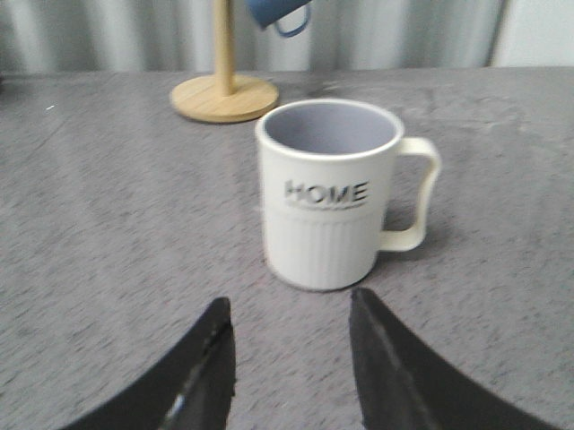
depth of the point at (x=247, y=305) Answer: Approx. 10.7 inches.
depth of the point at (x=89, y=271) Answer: Approx. 11.7 inches.
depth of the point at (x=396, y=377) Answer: Approx. 2.9 inches.
